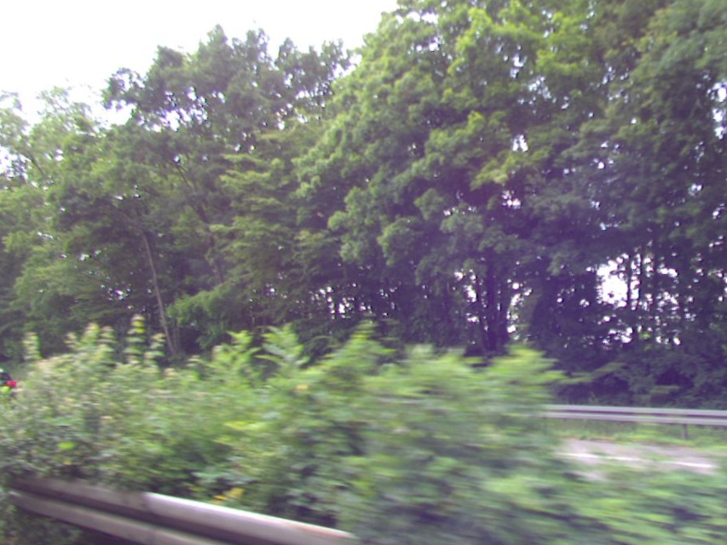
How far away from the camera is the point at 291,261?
103ft

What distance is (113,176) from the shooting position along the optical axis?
36.1 meters

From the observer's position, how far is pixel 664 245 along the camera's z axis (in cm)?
2232

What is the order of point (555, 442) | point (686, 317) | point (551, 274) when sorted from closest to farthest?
point (555, 442) < point (686, 317) < point (551, 274)

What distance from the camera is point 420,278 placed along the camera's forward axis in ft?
94.3

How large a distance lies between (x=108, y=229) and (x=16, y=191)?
20.6m

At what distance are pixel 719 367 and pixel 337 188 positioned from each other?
14602 millimetres

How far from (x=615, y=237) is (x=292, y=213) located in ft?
43.5

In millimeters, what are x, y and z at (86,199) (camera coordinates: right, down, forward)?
(-11653, -2933, 40253)

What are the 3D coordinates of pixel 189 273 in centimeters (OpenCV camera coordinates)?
(-915, 14, 4911)

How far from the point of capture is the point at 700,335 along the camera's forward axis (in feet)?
66.4

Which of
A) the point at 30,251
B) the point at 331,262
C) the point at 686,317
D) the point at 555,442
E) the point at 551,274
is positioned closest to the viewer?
the point at 555,442

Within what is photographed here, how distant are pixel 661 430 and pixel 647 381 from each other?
19.1 m

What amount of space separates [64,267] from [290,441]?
45309 millimetres

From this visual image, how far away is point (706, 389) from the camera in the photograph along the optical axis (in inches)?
790

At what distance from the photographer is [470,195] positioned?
24837 mm

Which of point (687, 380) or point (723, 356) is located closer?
point (723, 356)

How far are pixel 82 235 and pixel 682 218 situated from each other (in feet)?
129

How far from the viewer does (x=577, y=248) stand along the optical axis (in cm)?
2170

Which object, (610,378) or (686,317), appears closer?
(686,317)

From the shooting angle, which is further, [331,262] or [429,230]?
[331,262]

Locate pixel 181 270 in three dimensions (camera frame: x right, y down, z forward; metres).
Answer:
(-9.22, -0.02, 47.59)

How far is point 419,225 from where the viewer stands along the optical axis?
24192 millimetres
